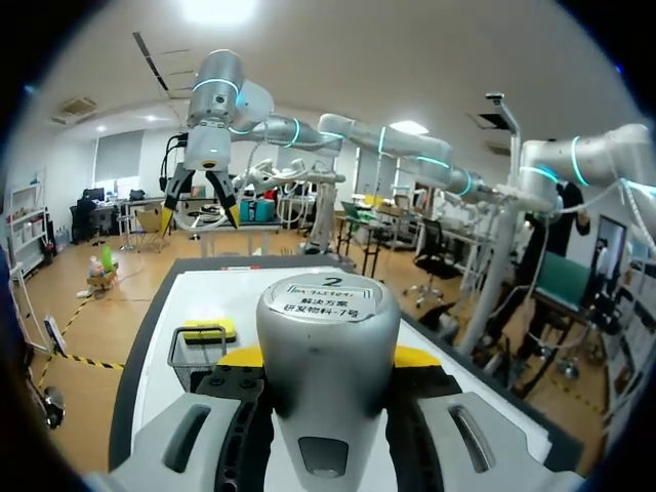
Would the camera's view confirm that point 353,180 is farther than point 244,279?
Yes

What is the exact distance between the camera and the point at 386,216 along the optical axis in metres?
4.52

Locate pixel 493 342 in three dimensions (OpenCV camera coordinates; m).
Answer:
(1.435, 0.799, 1.435)

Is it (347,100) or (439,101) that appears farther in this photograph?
(347,100)

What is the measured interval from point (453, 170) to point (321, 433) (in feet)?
2.88

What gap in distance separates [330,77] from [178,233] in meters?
4.14

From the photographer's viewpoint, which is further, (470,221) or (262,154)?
(262,154)

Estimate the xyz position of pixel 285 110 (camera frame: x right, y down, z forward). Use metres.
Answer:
(-0.959, -2.870, 3.571)

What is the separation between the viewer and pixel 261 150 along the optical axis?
14.823ft

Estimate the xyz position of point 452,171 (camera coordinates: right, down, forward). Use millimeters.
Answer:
(450, -311, 691)

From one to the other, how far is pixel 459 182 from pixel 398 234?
4006 mm

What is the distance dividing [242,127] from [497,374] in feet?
4.75

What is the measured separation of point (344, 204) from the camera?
9.255ft

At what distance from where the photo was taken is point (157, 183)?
3532 mm

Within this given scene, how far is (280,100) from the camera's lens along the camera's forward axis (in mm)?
3121

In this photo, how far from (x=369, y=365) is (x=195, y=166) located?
15.09 inches

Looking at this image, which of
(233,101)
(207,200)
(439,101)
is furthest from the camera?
(207,200)

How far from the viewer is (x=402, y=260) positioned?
3826 mm

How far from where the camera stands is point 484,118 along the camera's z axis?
219.3 cm

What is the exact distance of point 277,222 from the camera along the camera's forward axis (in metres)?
1.69

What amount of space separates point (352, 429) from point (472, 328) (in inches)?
47.92

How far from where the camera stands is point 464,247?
321.2cm

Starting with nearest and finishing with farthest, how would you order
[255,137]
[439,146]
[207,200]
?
1. [255,137]
2. [439,146]
3. [207,200]
